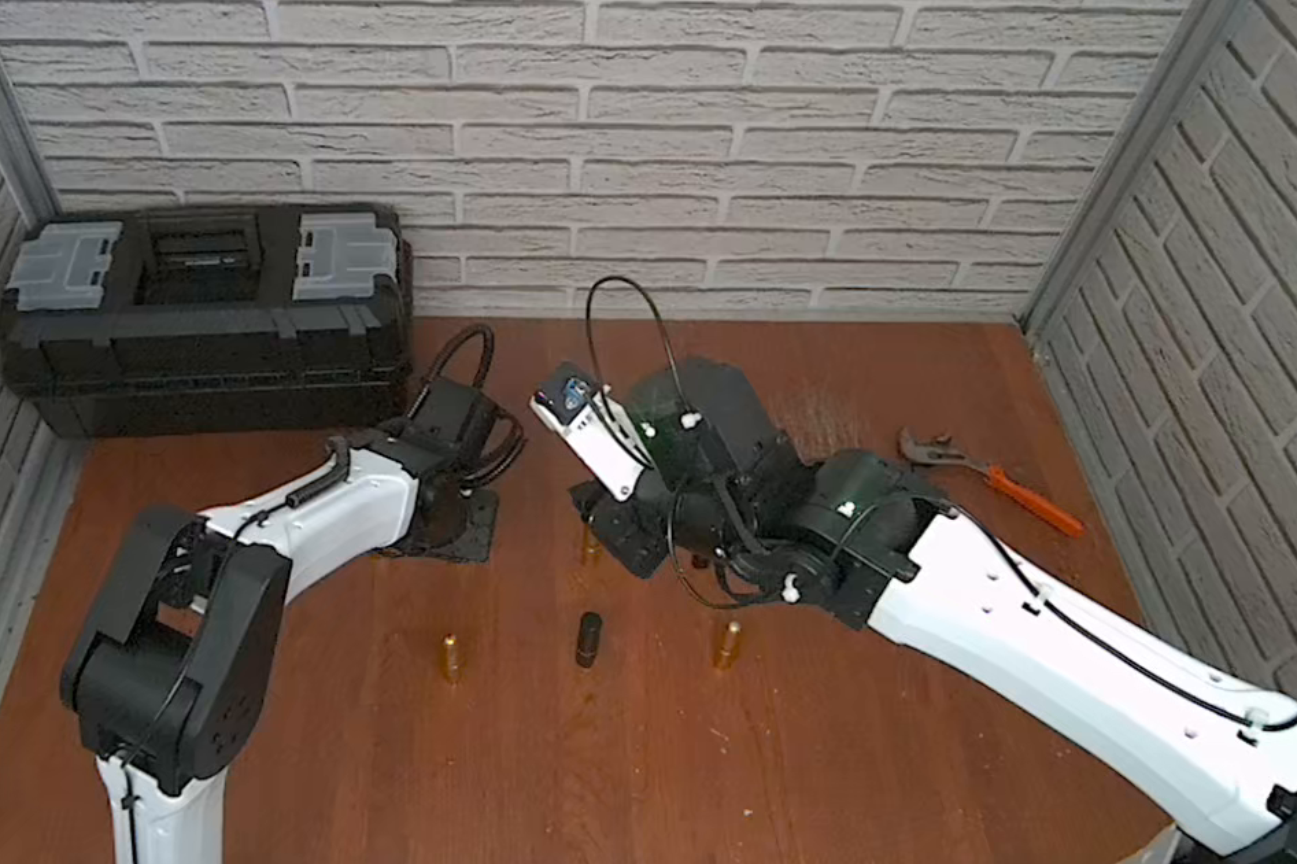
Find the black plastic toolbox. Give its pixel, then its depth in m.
(220, 316), 0.982 m
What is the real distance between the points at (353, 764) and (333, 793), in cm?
2.9
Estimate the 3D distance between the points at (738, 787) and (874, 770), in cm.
12.5
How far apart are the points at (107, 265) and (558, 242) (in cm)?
50.5
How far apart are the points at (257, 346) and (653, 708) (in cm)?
52.0
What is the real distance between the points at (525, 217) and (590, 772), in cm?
61.9
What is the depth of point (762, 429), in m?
0.544
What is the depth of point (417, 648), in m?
0.951
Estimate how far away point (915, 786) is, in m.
0.877
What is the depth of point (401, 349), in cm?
103.2
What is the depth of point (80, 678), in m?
0.527
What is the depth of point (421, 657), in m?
0.945
